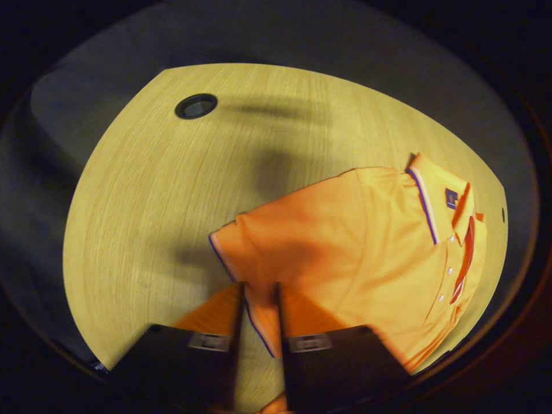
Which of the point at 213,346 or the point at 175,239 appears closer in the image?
the point at 213,346

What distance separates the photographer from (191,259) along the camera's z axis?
141 millimetres

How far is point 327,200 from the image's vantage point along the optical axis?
165 millimetres

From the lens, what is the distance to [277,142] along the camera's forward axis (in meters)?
0.179

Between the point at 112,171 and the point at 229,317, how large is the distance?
218mm

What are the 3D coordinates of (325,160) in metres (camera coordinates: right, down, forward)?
(0.051, -0.054, 0.179)

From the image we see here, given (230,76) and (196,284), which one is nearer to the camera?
(196,284)

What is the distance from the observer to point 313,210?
16.1cm

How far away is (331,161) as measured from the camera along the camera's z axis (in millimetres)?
180

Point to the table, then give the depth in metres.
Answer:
(150, 218), 0.145 metres

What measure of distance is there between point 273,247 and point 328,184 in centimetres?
8.4

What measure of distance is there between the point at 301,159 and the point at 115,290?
0.839 ft

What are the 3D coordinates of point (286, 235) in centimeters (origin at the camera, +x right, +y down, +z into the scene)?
(0.9, 2.7, 15.2)

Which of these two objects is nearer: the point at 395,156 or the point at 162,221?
the point at 162,221

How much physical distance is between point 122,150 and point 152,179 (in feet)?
0.261

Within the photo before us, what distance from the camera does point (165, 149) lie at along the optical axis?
0.538 ft

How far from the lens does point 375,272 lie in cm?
14.7

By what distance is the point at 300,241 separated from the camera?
0.499ft
